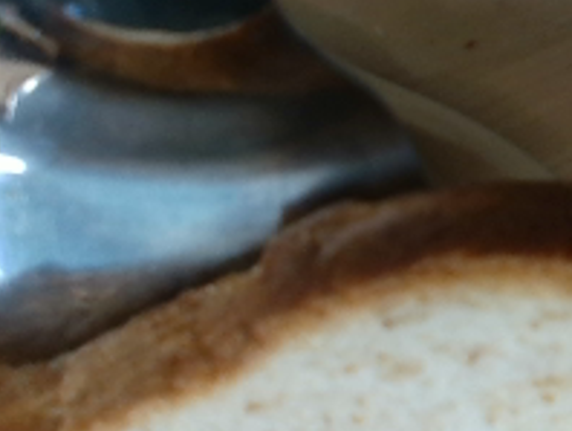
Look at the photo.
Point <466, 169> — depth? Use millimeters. Point <466, 169> is at a depth of 128 mm.
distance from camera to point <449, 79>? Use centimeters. Along the camera's viewing axis, point <449, 79> is 13.8 cm out.
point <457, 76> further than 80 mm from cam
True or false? True.
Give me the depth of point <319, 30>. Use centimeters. The distance from the camera to point <319, 30> is 13.3 cm.
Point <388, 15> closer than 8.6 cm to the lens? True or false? False.
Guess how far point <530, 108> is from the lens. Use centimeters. The camera is separated from point <530, 108> by 14.1 cm.
